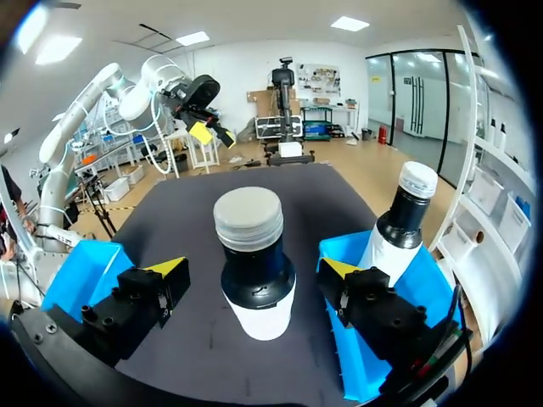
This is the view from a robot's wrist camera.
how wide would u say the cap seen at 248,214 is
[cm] 3.6 centimetres
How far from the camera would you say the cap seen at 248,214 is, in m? 0.093 metres
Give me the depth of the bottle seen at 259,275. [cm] 10.8 centimetres
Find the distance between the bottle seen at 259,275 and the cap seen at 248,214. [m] 0.045 metres
